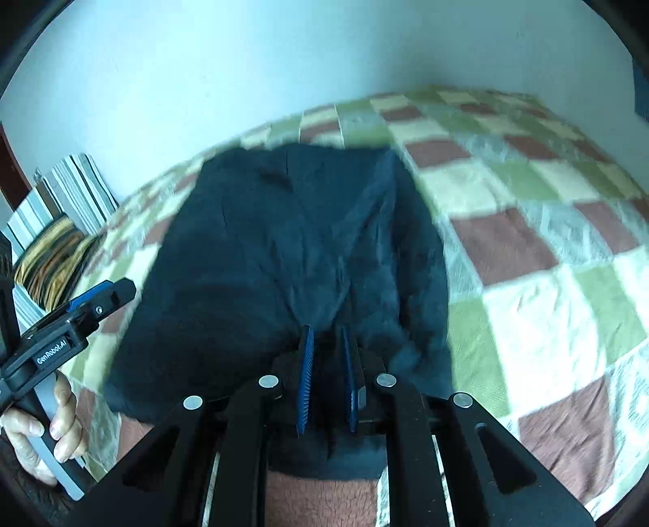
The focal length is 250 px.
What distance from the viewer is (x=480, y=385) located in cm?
13.9

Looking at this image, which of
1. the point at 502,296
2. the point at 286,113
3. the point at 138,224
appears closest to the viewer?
the point at 502,296

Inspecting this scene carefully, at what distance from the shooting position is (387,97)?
0.575 m

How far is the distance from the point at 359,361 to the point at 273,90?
0.826 meters

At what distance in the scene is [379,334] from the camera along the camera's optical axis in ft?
0.448

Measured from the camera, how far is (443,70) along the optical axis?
52.5cm

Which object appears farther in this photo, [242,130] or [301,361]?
[242,130]

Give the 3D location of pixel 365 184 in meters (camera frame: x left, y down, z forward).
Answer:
(-0.030, -0.077, 0.209)

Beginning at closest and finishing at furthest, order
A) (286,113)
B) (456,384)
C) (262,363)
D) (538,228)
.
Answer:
1. (262,363)
2. (456,384)
3. (538,228)
4. (286,113)

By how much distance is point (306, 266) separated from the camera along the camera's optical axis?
0.164 metres

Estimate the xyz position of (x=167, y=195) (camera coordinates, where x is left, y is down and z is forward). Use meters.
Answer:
(0.479, -0.225, 0.590)

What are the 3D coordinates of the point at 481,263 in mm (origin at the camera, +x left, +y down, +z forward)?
(-136, -8, 199)

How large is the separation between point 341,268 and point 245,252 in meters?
0.070

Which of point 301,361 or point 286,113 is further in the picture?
point 286,113

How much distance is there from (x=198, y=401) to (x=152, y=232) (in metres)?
0.583

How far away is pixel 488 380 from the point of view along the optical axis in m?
0.138

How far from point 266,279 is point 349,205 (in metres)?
0.091

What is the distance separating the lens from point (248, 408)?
0.062 metres

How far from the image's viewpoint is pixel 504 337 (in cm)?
15.2

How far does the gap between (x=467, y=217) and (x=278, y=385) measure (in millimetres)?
253

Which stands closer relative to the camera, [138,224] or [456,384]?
[456,384]

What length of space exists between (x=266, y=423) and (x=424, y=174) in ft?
1.103

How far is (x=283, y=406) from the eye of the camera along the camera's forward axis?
0.223ft
